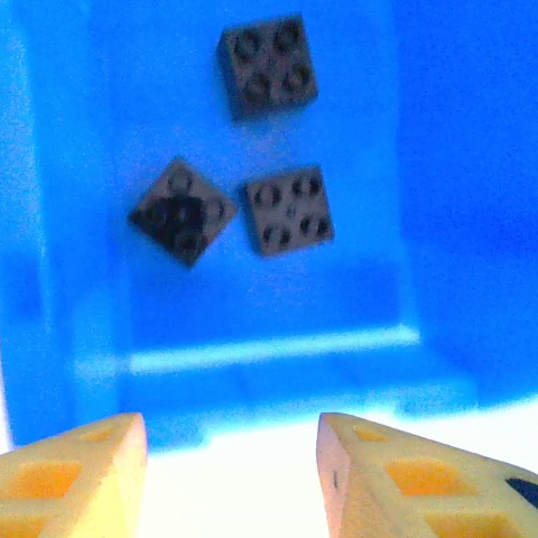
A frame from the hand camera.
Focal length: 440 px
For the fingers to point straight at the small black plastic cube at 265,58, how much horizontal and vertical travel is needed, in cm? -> right: 1.4 / up: 7.2
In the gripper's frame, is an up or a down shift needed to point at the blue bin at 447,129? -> up
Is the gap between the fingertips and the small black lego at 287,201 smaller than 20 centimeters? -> yes
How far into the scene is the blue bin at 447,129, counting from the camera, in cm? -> 16.7
